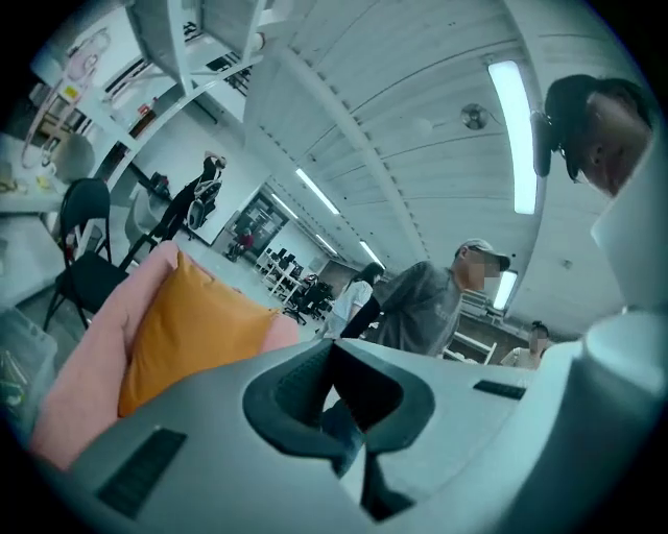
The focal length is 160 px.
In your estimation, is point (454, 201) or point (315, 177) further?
point (315, 177)

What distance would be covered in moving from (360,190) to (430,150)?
155.3cm

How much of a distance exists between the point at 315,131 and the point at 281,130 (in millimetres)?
930

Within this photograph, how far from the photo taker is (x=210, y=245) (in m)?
3.690

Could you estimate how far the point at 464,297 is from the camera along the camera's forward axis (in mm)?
2981

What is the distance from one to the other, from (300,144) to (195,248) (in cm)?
312.9

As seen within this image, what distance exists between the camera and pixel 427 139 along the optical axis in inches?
50.17

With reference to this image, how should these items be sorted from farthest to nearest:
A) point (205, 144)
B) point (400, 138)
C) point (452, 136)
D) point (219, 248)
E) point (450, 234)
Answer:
point (219, 248), point (205, 144), point (450, 234), point (400, 138), point (452, 136)

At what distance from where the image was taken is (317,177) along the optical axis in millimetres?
3269

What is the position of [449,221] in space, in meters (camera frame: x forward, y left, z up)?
(2.040, -1.781, 0.648)

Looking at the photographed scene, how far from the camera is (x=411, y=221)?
2590mm

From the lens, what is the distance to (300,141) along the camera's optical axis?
247.4cm

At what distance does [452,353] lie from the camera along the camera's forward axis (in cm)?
265.6

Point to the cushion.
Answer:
[192, 323]

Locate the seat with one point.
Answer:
(84, 365)

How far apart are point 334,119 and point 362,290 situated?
2.068 metres

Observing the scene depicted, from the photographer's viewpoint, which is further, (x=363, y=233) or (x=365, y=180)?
(x=363, y=233)

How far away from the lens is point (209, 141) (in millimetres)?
2660

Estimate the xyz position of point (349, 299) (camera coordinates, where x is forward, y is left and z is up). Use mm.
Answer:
(1595, -171, -372)
